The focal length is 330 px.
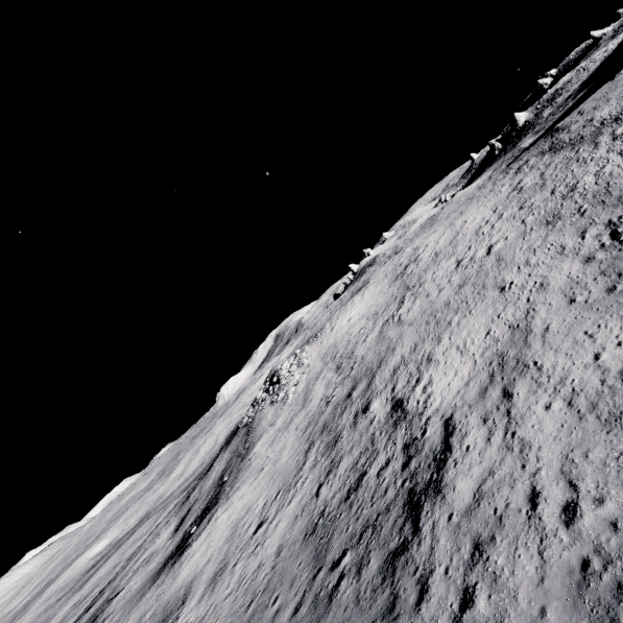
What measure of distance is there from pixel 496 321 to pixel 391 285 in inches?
871

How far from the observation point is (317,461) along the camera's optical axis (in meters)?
21.9

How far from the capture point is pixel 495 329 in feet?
60.0

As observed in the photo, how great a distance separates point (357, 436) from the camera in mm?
20594

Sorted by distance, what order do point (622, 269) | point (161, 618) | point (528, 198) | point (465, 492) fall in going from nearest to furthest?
point (465, 492) < point (622, 269) < point (161, 618) < point (528, 198)

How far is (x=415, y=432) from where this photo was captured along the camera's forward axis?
1651cm

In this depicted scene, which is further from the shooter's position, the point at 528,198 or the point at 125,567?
the point at 125,567

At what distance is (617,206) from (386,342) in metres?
16.5

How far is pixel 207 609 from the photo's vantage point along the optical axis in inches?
689

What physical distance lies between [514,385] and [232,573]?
18.3 meters

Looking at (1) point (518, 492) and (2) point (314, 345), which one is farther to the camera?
(2) point (314, 345)

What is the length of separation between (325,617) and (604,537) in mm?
9045

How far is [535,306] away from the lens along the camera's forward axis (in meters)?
17.1

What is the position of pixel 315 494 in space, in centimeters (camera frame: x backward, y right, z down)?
(-1896, 23, 1050)

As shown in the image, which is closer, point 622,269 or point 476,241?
point 622,269

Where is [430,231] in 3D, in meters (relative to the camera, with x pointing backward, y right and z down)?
(-53.02, 18.56, -12.50)

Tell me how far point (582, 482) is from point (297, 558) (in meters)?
12.3

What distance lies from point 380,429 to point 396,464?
3677 millimetres

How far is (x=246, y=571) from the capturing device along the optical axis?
17814mm

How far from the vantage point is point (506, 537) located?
29.6 feet

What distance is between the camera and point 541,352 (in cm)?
1417

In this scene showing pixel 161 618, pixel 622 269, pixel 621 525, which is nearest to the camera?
pixel 621 525

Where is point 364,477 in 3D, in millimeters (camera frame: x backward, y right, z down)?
(-16700, 2668, 8364)
